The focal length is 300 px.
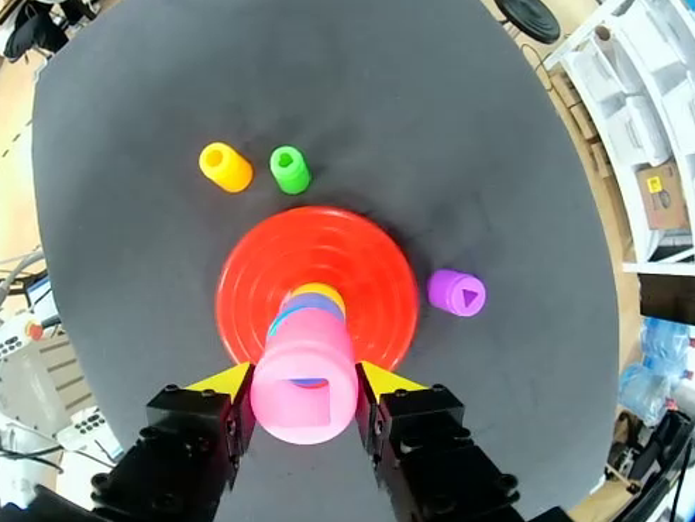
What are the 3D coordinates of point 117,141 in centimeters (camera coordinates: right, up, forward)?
(-25.3, 13.6, 24.0)

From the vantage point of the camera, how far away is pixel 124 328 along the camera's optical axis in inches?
9.62

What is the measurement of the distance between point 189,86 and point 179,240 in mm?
169

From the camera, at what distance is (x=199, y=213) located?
249 mm

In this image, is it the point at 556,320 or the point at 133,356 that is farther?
the point at 556,320

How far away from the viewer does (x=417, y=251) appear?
262 millimetres

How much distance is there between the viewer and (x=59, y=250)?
23.7 centimetres

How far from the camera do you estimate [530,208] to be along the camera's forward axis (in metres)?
0.269

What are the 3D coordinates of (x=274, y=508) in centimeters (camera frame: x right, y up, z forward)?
(-7.7, -29.6, 25.5)

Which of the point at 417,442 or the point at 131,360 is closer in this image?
the point at 417,442

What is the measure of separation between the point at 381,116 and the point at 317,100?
62 mm

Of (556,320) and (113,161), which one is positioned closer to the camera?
(113,161)

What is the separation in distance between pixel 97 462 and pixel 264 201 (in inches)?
44.41

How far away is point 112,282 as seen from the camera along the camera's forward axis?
243 mm

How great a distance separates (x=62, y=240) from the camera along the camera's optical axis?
23.7cm

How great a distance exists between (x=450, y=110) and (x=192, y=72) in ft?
0.910

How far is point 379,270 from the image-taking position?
23.7 cm

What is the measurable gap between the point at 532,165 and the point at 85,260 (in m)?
0.508

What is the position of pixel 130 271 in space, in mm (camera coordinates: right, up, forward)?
(-219, -11, 244)

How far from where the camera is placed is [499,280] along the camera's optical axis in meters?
0.268

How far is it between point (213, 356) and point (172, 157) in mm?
201
